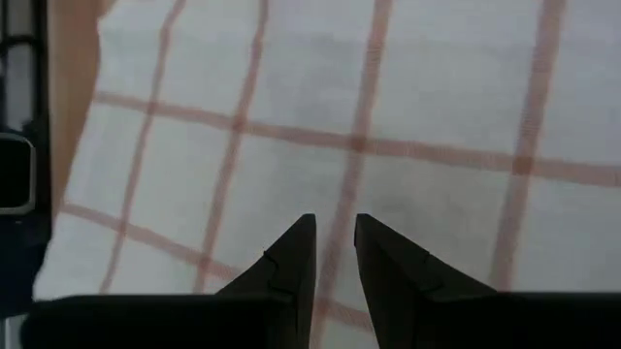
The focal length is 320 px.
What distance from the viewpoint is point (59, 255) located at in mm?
188

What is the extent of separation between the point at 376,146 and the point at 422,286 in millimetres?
73

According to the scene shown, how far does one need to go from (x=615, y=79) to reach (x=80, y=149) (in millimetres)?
254

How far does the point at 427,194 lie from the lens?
117 mm

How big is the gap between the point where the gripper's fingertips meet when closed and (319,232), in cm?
2.4

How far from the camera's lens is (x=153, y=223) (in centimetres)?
16.3

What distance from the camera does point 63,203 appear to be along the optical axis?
19.1cm

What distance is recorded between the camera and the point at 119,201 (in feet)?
0.567

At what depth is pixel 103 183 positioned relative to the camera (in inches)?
7.05

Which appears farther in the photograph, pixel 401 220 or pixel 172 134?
pixel 172 134

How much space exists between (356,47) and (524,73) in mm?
62

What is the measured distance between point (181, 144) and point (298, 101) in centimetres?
6.6

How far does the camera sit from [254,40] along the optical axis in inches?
5.92

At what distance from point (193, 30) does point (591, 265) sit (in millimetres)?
195

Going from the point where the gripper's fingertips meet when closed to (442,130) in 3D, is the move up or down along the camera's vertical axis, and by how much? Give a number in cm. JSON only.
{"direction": "up", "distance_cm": 3.5}

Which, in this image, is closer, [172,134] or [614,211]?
[614,211]

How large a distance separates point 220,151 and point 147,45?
0.275 feet

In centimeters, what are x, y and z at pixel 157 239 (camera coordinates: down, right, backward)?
(3.3, -7.9, -16.2)

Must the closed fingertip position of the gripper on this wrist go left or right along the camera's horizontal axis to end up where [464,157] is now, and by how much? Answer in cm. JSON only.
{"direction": "right", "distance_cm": 4.6}

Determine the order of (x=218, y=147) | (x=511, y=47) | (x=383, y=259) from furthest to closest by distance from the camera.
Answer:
(x=218, y=147) > (x=511, y=47) > (x=383, y=259)

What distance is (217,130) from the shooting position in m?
0.153

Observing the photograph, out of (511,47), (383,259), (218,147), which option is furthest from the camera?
(218,147)

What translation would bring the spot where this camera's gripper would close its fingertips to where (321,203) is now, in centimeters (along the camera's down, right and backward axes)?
(-0.7, -0.5, -2.3)

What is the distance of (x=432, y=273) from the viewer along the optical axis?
6.5cm

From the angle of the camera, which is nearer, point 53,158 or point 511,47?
point 511,47

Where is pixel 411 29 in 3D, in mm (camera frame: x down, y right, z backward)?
(-58, 41, -124)

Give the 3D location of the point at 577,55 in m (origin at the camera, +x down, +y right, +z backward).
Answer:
(-0.040, 0.089, -0.103)
